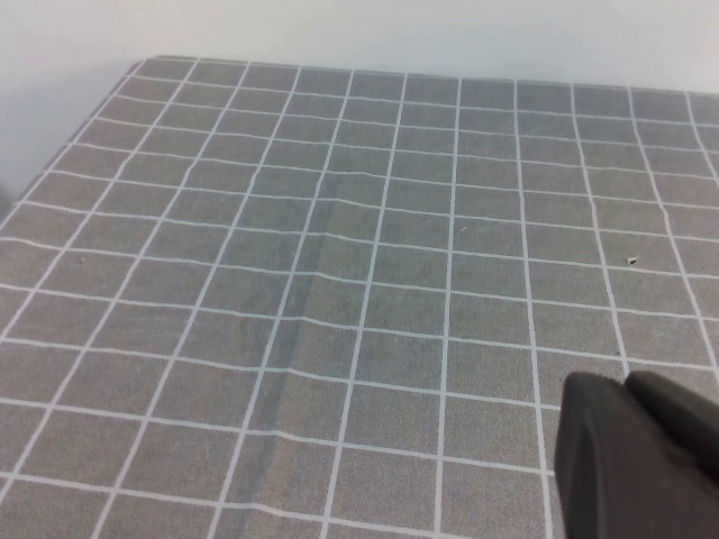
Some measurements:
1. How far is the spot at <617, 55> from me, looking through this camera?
60.6 cm
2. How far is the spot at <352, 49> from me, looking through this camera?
61.8 cm
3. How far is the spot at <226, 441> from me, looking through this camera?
34.1 cm
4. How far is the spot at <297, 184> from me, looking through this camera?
50.3 cm
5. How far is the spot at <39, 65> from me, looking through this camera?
63.8 cm
